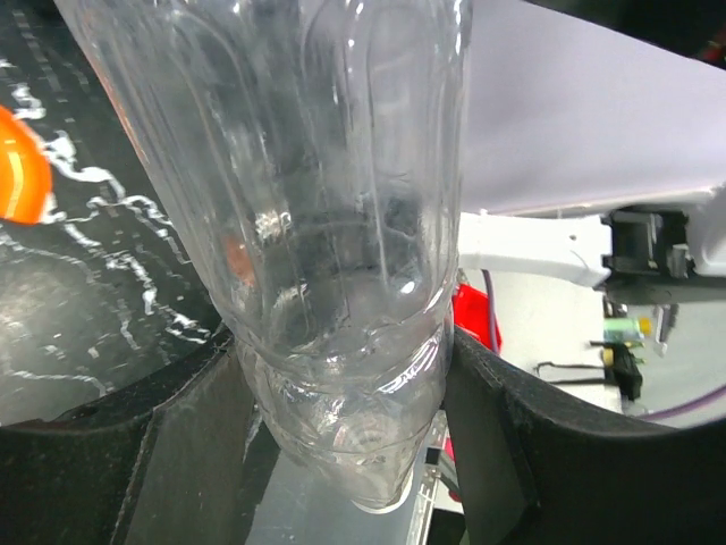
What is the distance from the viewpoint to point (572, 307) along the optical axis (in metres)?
2.344

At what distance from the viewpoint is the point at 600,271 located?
1.438 ft

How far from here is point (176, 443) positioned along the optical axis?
0.251ft

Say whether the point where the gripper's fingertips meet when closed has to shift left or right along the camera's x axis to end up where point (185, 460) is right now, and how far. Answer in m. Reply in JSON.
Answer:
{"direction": "left", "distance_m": 0.029}

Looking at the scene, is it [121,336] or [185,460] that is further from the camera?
[121,336]

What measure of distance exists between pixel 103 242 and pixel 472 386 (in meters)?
0.330

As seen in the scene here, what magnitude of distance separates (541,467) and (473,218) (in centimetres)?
42.3

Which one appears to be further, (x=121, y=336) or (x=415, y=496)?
(x=415, y=496)

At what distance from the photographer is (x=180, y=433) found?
78 mm

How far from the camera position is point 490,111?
2.209ft

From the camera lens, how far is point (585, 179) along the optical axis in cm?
71.0

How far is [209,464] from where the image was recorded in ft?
0.309

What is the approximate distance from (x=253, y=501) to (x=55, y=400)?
0.767 ft

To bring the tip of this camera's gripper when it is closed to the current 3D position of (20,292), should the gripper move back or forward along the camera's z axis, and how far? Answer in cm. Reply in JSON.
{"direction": "forward", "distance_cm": 14.7}

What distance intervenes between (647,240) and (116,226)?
0.485m

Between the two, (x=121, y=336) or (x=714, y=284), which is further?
(x=714, y=284)

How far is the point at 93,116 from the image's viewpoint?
344 millimetres

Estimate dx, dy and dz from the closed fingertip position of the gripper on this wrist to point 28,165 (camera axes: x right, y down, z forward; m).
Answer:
(-0.211, -0.091, 0.138)

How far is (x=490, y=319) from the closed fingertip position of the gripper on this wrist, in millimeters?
828

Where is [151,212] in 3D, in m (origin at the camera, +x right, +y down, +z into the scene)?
(-0.175, -0.054, 0.381)

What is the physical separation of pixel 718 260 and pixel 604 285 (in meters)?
0.094

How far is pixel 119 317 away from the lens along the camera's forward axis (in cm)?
35.2

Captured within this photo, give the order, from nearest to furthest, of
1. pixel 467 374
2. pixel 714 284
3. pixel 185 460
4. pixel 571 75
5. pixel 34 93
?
pixel 185 460
pixel 467 374
pixel 34 93
pixel 714 284
pixel 571 75

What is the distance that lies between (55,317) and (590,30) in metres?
0.632

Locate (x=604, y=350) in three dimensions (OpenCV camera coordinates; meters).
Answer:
(1.280, 0.380, 2.263)

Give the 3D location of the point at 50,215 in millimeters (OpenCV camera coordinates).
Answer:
(-217, -43, 314)

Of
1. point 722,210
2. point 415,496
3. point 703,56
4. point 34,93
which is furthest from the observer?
point 415,496
